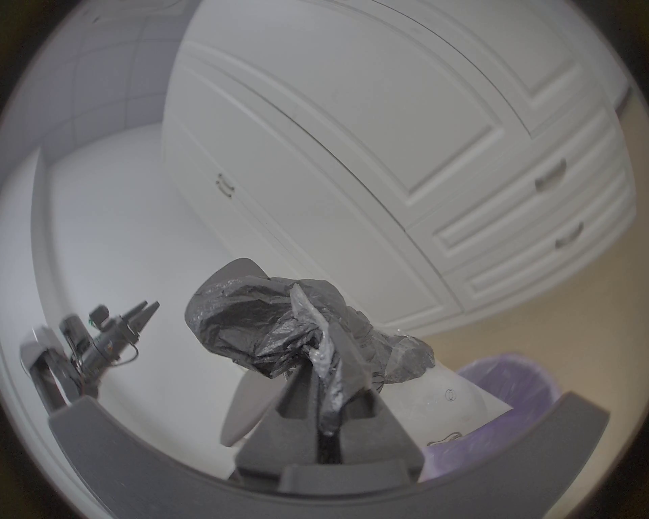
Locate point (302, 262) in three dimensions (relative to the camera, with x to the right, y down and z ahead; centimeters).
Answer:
(-9.0, 1.1, 70.8)

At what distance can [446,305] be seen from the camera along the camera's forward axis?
501mm

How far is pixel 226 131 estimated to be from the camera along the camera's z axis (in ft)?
1.730

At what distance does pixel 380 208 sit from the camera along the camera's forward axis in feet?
1.467

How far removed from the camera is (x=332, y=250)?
0.600 meters

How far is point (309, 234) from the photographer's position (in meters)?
0.610

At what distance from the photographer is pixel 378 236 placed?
0.495m

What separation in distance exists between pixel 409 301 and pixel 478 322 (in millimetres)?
278

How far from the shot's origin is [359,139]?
0.374 metres

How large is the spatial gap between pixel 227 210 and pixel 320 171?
546 mm

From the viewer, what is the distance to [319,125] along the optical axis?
395 millimetres

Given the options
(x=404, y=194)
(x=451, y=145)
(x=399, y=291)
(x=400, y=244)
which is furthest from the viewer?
(x=399, y=291)

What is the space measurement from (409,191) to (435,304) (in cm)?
38.0

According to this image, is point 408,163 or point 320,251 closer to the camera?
point 408,163

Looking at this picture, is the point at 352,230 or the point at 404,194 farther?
the point at 352,230

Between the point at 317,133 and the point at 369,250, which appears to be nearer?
the point at 317,133

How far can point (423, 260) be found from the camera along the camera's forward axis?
465 millimetres

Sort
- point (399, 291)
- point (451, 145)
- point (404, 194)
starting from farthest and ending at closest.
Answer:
point (399, 291) → point (404, 194) → point (451, 145)

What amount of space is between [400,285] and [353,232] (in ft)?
0.758

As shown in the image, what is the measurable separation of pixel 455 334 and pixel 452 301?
0.588 feet

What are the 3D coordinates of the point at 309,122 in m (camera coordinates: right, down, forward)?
(-0.040, -0.373, 0.399)

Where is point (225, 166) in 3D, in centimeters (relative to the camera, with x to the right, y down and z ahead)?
(-41.3, -39.3, 62.0)

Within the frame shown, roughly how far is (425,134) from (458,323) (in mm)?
609
